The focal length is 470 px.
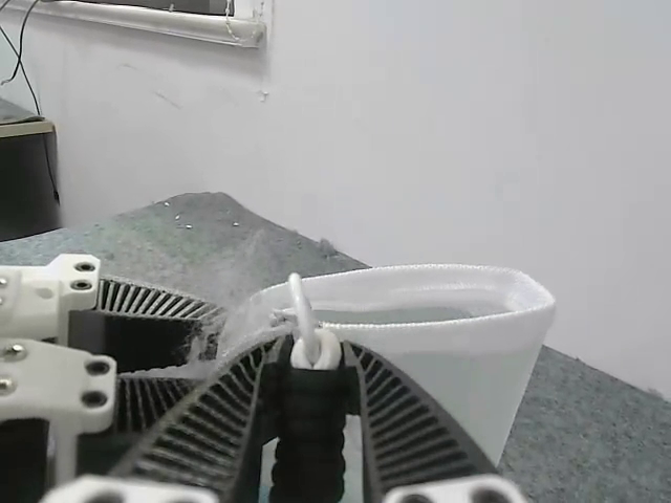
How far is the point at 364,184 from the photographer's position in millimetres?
605

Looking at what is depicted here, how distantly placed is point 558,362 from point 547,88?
0.917ft

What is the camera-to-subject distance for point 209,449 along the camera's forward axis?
0.272 ft

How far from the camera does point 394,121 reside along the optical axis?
54.9 cm

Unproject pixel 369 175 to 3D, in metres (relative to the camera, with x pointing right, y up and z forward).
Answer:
(0.031, 0.097, 0.596)

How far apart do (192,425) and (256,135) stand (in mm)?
633

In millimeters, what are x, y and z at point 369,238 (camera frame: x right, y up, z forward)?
(33, 18, 630)

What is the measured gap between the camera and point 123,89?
0.814m

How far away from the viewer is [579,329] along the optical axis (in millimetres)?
507

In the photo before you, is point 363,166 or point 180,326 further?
point 363,166

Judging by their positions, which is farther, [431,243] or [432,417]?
[431,243]

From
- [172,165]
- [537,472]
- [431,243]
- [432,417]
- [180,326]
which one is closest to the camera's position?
[432,417]

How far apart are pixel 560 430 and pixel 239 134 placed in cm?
55.5

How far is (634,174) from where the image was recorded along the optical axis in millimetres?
431

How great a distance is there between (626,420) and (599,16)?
1.186ft

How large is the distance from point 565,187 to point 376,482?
0.458m

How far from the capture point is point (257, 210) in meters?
0.735

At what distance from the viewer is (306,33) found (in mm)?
575

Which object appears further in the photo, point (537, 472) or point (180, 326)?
point (537, 472)

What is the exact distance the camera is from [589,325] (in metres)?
0.499

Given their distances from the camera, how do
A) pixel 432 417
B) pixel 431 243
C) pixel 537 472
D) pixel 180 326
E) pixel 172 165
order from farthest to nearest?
pixel 172 165
pixel 431 243
pixel 537 472
pixel 180 326
pixel 432 417

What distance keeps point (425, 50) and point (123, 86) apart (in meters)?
0.561

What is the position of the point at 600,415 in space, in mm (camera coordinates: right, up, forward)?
(237, -152, 440)
